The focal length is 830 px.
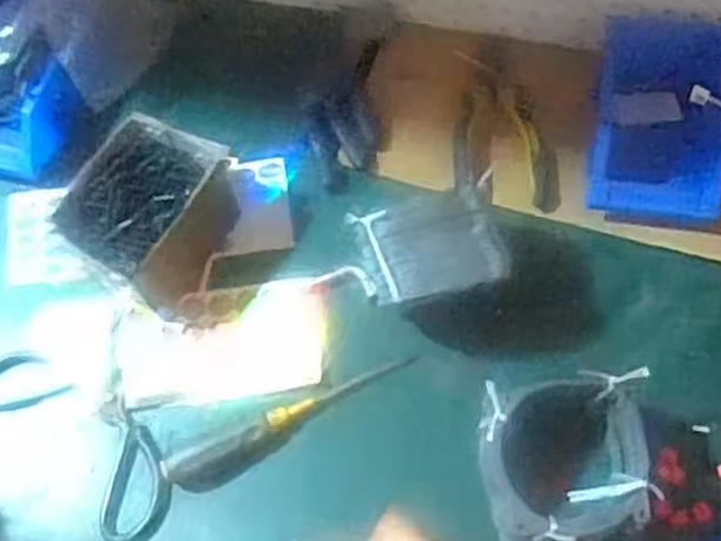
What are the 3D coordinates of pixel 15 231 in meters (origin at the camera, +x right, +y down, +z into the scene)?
(-0.328, -0.037, 0.793)

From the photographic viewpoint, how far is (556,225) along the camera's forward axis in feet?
2.488

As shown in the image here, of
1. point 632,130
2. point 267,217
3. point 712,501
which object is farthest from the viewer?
point 267,217

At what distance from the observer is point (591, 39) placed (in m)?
0.790

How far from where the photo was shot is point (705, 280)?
738 mm

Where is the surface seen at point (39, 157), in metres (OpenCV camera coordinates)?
(-0.313, -0.110, 0.811)

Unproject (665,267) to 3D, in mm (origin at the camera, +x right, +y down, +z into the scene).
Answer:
(274, -3, 744)

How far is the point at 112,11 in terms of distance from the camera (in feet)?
2.740

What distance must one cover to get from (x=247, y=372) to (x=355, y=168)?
0.222 meters

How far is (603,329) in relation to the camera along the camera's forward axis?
2.378 feet

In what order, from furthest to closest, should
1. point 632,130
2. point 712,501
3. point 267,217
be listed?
point 267,217 → point 632,130 → point 712,501

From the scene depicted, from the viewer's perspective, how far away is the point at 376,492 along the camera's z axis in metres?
0.714

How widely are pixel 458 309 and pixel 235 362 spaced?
0.662 ft

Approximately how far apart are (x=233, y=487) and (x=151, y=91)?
0.399 meters

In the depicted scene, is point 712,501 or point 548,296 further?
point 548,296

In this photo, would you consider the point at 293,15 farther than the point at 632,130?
Yes

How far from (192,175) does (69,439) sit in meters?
0.251

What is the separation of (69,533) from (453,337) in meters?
0.362

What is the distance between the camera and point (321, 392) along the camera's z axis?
714 millimetres

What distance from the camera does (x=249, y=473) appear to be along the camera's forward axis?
705 mm

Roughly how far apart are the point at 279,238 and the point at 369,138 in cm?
12.9

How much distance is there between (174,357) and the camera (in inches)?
29.00
